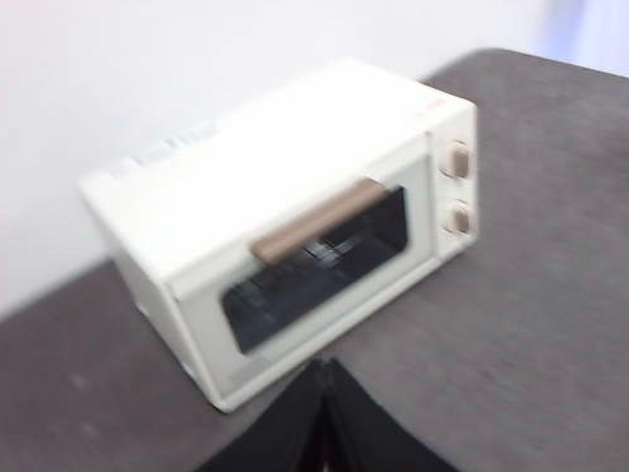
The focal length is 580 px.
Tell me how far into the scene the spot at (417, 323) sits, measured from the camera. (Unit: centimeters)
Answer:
63.3cm
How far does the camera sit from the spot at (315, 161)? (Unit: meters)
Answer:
0.543m
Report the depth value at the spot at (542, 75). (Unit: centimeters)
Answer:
102.4cm
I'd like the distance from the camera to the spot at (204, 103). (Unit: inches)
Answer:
33.2in
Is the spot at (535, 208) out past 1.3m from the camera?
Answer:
no
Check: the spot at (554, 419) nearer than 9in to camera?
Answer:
no
